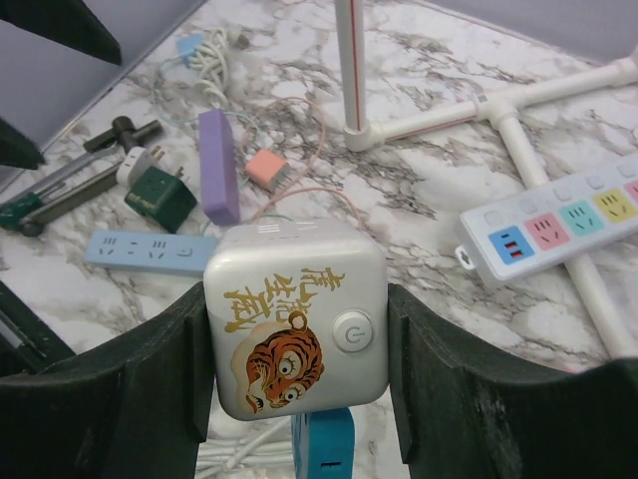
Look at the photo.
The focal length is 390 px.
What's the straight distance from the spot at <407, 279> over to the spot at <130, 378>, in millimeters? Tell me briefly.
About 398 mm apart.

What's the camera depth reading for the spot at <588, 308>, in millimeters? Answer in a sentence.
It's roughly 400 mm from the lens.

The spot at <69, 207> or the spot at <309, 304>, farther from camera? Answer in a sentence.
I'd go with the spot at <69, 207>.

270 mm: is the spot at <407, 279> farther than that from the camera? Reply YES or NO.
YES

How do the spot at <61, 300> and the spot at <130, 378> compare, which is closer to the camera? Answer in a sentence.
The spot at <130, 378> is closer to the camera.

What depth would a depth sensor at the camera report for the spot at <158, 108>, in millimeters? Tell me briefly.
606 mm from the camera.

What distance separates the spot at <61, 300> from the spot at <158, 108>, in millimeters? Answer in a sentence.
They're about 314 mm apart.

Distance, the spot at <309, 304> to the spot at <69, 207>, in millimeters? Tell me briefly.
550 mm

